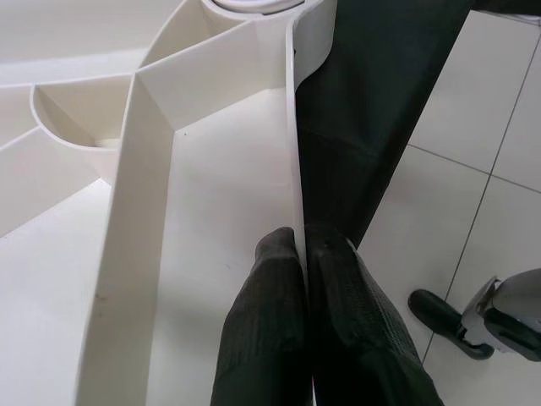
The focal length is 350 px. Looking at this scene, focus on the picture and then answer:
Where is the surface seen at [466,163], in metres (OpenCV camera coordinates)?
(0.506, -0.105, 0.925)

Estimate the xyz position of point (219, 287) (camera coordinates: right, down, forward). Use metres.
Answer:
(-0.021, 0.032, 0.133)

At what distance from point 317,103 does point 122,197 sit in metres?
0.12

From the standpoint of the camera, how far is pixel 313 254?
0.07 meters

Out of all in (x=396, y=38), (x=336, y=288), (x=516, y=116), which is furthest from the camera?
(x=516, y=116)

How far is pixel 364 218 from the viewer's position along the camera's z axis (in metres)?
0.17

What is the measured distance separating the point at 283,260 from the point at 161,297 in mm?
81

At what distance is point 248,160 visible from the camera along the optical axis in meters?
0.16

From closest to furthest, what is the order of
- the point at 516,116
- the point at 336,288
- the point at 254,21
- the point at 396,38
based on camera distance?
the point at 336,288 → the point at 254,21 → the point at 396,38 → the point at 516,116

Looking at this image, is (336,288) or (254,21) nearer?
(336,288)

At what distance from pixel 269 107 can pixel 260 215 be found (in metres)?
0.06

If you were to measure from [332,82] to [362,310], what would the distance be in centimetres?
16.9

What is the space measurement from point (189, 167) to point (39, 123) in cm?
7.1

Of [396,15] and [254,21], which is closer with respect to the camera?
[254,21]

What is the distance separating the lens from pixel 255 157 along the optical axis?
0.16 meters

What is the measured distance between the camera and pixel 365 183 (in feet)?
0.57

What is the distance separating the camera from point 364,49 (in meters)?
0.21

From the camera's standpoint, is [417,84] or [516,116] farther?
[516,116]

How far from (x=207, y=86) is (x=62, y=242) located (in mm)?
103

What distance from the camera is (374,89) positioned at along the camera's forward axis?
197 mm

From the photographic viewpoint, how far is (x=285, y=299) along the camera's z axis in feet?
0.21

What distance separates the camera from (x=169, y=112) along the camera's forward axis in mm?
172

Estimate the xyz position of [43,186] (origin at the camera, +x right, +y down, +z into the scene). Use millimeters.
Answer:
(-114, -8, 173)
